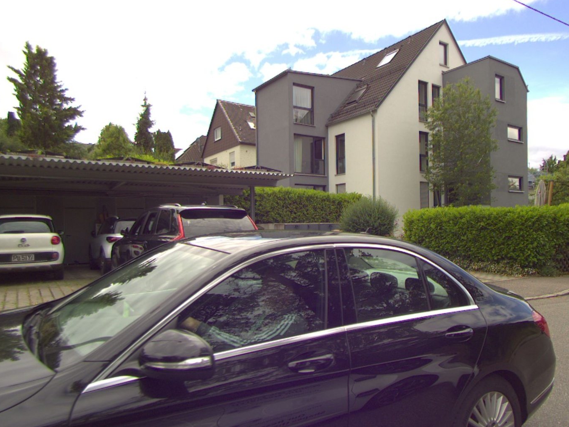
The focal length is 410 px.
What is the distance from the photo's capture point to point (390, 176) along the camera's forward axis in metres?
23.1

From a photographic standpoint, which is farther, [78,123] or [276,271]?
[78,123]

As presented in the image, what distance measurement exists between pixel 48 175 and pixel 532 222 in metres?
13.5

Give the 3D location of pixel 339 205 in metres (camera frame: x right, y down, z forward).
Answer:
(2.90, -0.38, 21.95)

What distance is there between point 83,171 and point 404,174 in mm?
17220

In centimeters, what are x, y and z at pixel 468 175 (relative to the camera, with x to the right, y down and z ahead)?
(932, -184, 2090)

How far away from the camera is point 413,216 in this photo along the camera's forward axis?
14.3 metres

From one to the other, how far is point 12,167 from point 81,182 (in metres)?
3.38

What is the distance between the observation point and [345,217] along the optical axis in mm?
17760

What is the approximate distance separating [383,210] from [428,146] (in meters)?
6.33

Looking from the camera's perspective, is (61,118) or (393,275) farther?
(61,118)

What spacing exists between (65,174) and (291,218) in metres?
11.3

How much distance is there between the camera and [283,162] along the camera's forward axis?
2470 cm

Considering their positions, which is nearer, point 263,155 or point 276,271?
point 276,271

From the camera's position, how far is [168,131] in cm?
4266

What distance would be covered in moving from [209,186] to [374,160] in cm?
979

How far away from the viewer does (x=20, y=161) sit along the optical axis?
1101 cm

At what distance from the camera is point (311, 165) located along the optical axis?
1001 inches

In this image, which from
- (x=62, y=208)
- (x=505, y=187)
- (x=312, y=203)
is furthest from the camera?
(x=505, y=187)

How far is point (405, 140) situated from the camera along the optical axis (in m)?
23.8

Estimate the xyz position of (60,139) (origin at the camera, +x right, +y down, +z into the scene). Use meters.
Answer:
(-15.12, -4.82, 28.38)

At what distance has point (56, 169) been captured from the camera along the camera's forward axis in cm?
1171

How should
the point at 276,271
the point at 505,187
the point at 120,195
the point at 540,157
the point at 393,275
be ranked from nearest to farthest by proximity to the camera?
1. the point at 276,271
2. the point at 393,275
3. the point at 120,195
4. the point at 505,187
5. the point at 540,157
